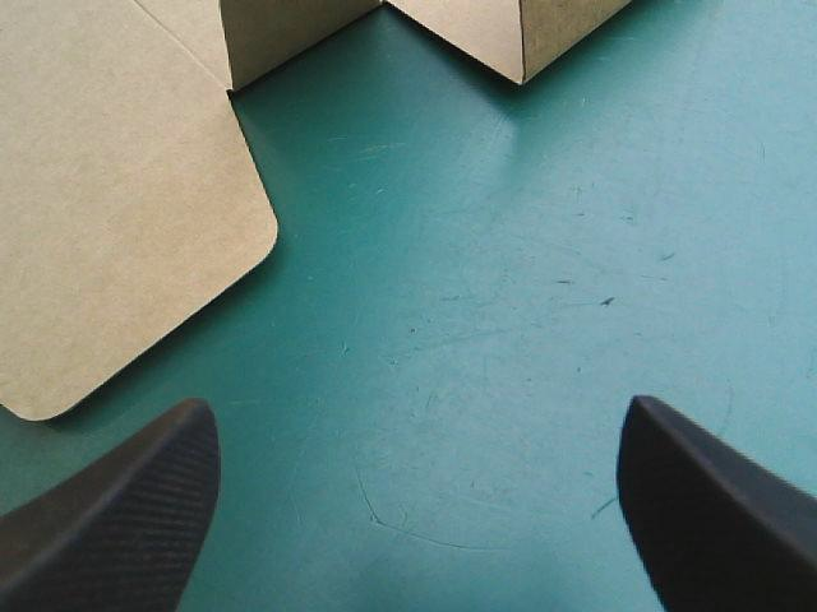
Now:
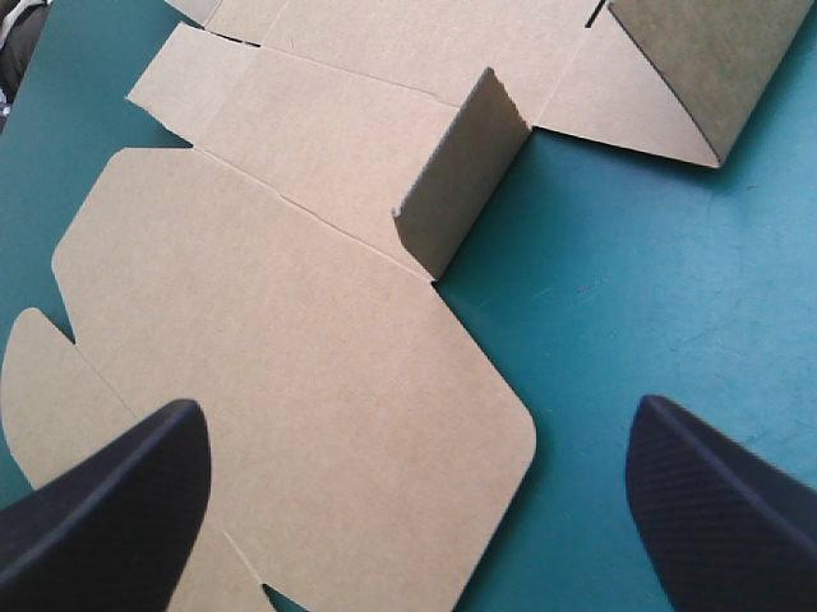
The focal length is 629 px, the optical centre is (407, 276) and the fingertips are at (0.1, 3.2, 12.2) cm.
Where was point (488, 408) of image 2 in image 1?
[237, 211]
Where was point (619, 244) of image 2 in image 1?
[416, 122]
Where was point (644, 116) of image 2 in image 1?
[479, 28]
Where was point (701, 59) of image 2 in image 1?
out of view
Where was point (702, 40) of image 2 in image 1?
out of view
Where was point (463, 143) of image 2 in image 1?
out of view
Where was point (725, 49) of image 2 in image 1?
out of view
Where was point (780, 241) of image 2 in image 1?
[540, 162]
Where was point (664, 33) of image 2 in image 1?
out of view
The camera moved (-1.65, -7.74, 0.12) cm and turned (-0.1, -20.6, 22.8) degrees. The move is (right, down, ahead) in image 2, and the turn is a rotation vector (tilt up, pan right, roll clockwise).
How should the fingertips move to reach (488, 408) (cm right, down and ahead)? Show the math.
Match in image 1: (237, 211)
Lens distortion: small
Without the rotation = (237, 211) rotated by (0.1, 20.6, -22.8) degrees = (450, 237)
Disparity in y = 237 - 408 = -171 px
Pixels from centre = 237 - 276 = -39 px
Depth = (focal length * move down - pixels from centre * move ahead) / disparity = (629 * (-7.74) - (-39) * 0.12) / (-171) = (-4868.46 - (-4.68)) / (-171) = -4863.78 / (-171) = 28.4 cm
Right of the camera = (x - centre x) * depth / focal length = (488 - 407) * 28.4 / 629 = 3.7 cm
Down from the camera = (y - centre y) * depth / focal length = (408 - 276) * 28.4 / 629 = 6.0 cm
From the fingertips = (right, down, depth) - fingertips = (3.7, 6.0, 28.4) - (0.1, 3.2, 12.2) = (3.6, 2.8, 16.2) cm
If I closed now, would that point be between the fingertips? no
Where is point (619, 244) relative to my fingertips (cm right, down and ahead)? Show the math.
Match in image 1: (416, 122)
Lens distortion: small
Without the rotation = (416, 122) rotated by (0.1, 20.6, -22.8) degrees = (580, 75)
Disparity in y = 75 - 244 = -169 px
Pixels from centre = 75 - 276 = -201 px
Depth = (focal length * move down - pixels from centre * move ahead) / disparity = (629 * (-7.74) - (-201) * 0.12) / (-169) = (-4868.46 - (-24.12)) / (-169) = -4844.34 / (-169) = 28.7 cm
Right of the camera = (x - centre x) * depth / focal length = (619 - 407) * 28.7 / 629 = 9.7 cm
Down from the camera = (y - centre y) * depth / focal length = (244 - 276) * 28.7 / 629 = -1.5 cm
From the fingertips = (right, down, depth) - fingertips = (9.7, -1.5, 28.7) - (0.1, 3.2, 12.2) = (9.6, -4.7, 16.5) cm
If I closed now, would that point be between the fingertips? no
